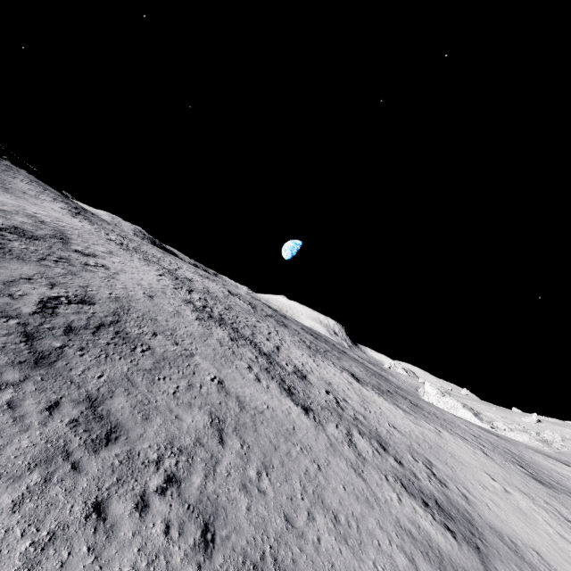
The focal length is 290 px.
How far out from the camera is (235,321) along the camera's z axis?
3353cm

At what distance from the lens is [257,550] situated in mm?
7961

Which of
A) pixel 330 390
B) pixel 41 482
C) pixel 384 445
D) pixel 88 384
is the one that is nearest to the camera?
pixel 41 482

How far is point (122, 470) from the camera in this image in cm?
809

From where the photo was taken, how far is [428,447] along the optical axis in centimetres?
2323

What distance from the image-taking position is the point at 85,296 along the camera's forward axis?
17469 millimetres

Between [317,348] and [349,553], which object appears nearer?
[349,553]

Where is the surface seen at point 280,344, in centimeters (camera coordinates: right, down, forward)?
(-59, 709, 3409)

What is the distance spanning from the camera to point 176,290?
32875 mm

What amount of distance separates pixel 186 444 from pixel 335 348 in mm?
67095

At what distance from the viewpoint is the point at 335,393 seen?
83.7ft

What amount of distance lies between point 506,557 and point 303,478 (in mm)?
10967

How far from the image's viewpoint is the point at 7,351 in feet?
32.6

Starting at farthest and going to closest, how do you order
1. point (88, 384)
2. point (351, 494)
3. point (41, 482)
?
point (351, 494)
point (88, 384)
point (41, 482)

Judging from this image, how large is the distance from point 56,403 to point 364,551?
11.4 m

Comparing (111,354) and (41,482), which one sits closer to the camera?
(41,482)

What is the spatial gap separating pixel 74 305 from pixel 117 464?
35.5ft

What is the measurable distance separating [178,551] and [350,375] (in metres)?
34.0

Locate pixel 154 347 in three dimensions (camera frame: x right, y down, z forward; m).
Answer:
(-7.33, 3.48, 16.02)

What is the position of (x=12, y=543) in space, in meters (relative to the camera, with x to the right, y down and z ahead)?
(-5.29, 4.99, 5.52)

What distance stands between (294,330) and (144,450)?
5001cm

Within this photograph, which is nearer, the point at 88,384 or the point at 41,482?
the point at 41,482

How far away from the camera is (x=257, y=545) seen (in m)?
8.11
